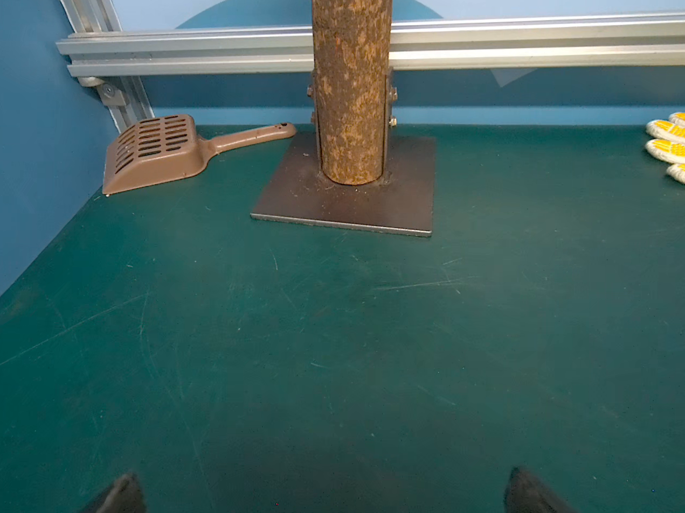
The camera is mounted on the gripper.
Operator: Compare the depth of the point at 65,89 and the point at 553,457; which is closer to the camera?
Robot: The point at 553,457.
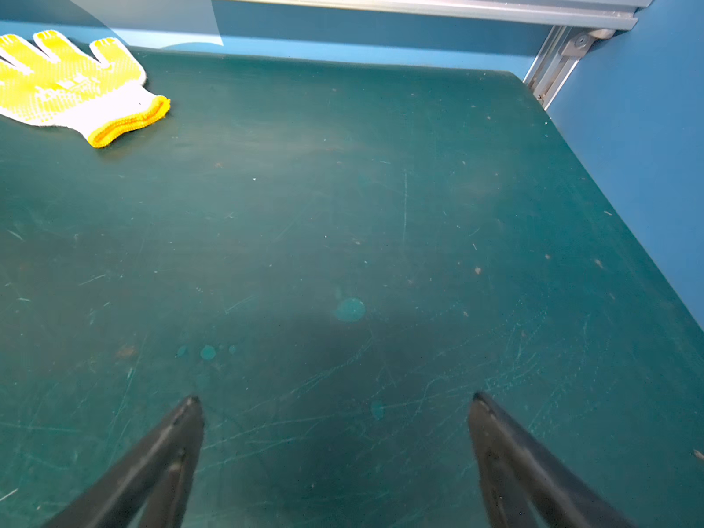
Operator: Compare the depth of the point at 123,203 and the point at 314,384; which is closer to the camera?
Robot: The point at 314,384.
